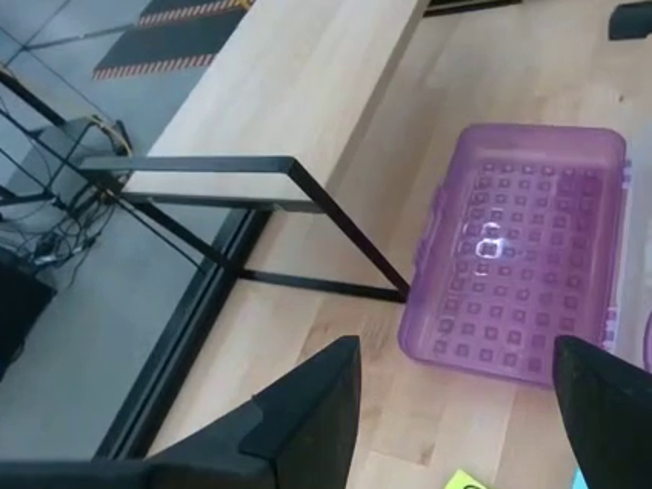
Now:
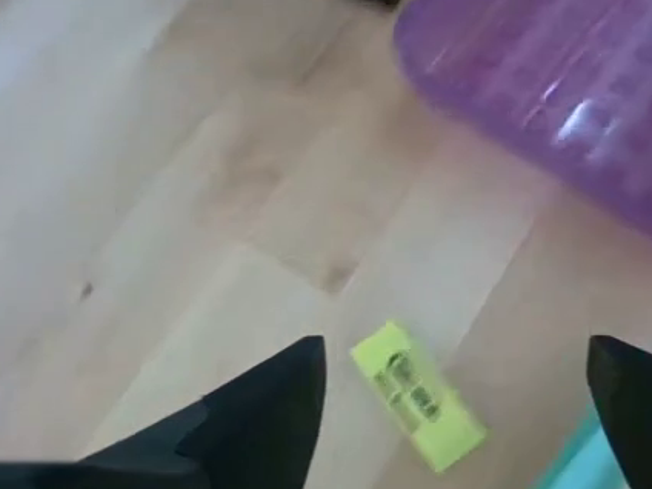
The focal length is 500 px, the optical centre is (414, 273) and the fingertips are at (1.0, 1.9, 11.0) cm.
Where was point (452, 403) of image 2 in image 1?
out of view
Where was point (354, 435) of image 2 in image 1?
out of view
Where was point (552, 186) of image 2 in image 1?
[515, 387]
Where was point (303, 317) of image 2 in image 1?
[414, 482]
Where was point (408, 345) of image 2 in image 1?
[471, 480]
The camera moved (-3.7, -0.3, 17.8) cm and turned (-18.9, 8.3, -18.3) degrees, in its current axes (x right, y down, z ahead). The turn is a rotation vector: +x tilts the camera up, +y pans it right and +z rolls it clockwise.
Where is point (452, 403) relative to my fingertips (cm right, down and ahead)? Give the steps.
Same point in image 1: out of view, so can't triangulate
Estimated depth: about 16.2 cm
Right of the camera = (x - centre x) * depth / focal length = (452 - 414) * 16.2 / 500 = 1.2 cm
Down from the camera = (y - centre y) * depth / focal length = (403 - 273) * 16.2 / 500 = 4.2 cm
From the fingertips = (right, down, depth) - fingertips = (1.2, 4.2, 16.2) - (1.0, 1.9, 11.0) = (0.2, 2.3, 5.2) cm
Is that point where the fingertips would close? no
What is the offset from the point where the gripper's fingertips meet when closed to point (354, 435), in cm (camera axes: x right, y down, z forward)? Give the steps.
Same point in image 1: out of view, so can't triangulate
Estimated depth: about 16.6 cm
Right of the camera = (x - centre x) * depth / focal length = (354 - 414) * 16.6 / 500 = -2.0 cm
Down from the camera = (y - centre y) * depth / focal length = (435 - 273) * 16.6 / 500 = 5.4 cm
From the fingertips = (right, down, depth) - fingertips = (-2.0, 5.4, 16.6) - (1.0, 1.9, 11.0) = (-3.0, 3.5, 5.6) cm
Is that point where the fingertips would close? no
